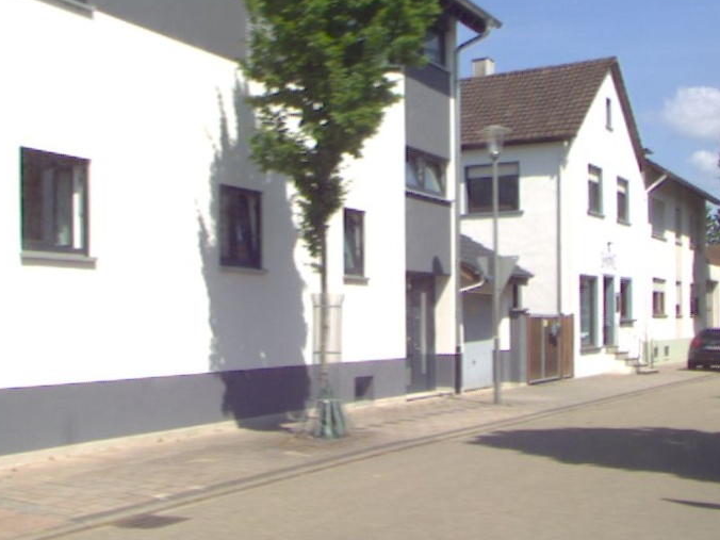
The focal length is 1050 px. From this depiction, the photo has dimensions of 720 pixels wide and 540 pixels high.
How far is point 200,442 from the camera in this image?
43.2ft

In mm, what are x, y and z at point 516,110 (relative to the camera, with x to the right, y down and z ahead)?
(4665, -4638, 32546)

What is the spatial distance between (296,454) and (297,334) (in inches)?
169

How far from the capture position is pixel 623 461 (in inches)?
442

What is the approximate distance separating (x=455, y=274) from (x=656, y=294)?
19.9m

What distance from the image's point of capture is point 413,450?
1318 cm

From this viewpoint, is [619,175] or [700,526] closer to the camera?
[700,526]

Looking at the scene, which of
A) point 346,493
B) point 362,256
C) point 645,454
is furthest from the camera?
point 362,256

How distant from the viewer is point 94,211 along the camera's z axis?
40.4 ft

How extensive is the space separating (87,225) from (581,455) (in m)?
6.29

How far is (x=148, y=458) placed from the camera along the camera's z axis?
11.7 m

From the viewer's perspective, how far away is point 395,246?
1961 centimetres

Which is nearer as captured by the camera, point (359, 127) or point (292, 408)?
point (359, 127)

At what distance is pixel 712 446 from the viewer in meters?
12.8

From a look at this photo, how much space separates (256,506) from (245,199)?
7217 millimetres

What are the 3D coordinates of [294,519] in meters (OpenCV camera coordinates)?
(-0.53, 1.93, 8.33)

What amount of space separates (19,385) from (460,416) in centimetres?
815

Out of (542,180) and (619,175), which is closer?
(542,180)

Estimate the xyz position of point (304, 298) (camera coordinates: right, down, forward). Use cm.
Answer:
(-91, 44, 1661)

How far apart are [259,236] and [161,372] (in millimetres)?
3100

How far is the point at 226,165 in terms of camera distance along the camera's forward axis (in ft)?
48.4

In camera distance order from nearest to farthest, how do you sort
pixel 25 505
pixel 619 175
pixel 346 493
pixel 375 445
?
pixel 25 505 → pixel 346 493 → pixel 375 445 → pixel 619 175

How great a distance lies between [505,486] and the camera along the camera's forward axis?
9.74 m
